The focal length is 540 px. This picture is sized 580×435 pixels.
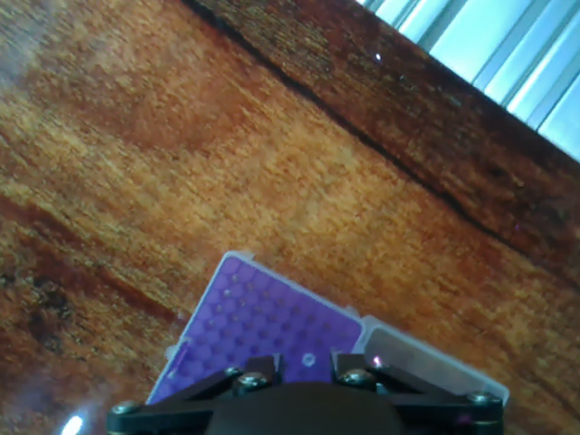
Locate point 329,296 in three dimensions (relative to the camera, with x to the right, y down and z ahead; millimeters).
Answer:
(24, 47, 326)

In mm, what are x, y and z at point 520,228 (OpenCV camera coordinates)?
(136, 7, 318)

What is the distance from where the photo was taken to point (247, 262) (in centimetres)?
28.0

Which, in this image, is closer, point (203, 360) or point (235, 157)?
point (203, 360)

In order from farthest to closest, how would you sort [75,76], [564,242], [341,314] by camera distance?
[75,76] → [564,242] → [341,314]

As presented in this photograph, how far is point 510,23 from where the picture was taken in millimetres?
322

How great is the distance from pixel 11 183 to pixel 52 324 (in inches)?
3.49

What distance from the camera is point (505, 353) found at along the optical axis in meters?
0.318

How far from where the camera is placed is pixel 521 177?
0.319 metres

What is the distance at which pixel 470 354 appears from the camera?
319 mm

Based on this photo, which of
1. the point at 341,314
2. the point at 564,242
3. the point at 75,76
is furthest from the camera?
the point at 75,76

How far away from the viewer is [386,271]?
32.3 centimetres

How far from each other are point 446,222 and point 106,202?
0.204m

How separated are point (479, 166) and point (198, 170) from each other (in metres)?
0.168

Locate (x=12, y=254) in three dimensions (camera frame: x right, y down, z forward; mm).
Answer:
(-167, 22, 338)

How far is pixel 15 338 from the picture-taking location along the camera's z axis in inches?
13.28

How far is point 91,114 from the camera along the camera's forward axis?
336 millimetres

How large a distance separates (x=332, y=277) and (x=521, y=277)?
0.365 feet

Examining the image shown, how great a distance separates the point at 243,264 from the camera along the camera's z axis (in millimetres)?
282

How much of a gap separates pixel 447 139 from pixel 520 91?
5.2 cm

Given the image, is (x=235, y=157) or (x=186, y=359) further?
(x=235, y=157)

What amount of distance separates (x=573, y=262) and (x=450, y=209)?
7.8 cm

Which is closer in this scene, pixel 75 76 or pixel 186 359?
pixel 186 359
